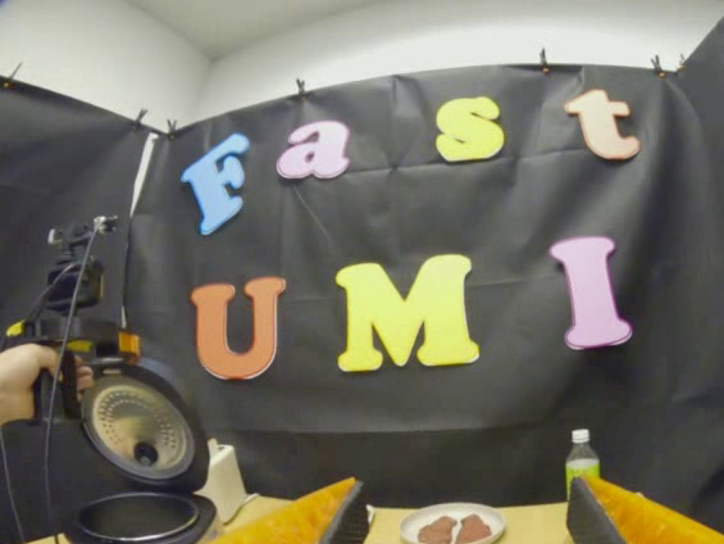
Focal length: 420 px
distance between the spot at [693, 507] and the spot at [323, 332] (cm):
108.0
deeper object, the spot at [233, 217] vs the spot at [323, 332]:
spot at [233, 217]
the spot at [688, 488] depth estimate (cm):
61.8
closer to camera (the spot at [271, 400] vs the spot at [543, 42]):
spot at [271, 400]
